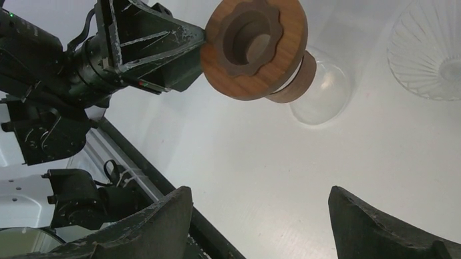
1. Tell me the along-axis distance from the gripper's tips to the round wooden collar at (244, 77). Answer in cm.
12
2. Is the round wooden collar at (244, 77) left or right of the robot hand?
left
